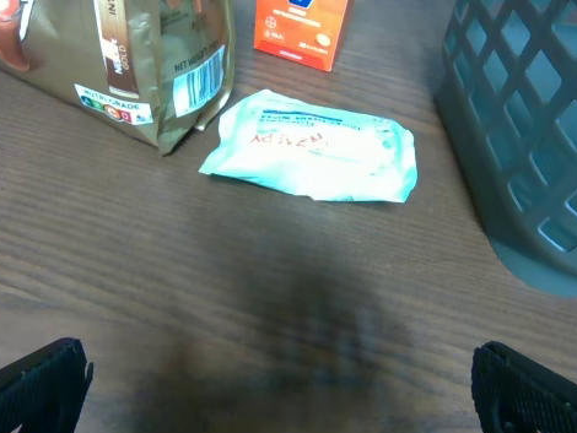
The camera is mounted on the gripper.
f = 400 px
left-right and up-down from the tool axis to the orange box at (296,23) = 13 mm right and 75 mm up
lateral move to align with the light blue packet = 28 mm right
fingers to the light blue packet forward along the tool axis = 157 mm
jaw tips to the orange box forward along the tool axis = 267 mm
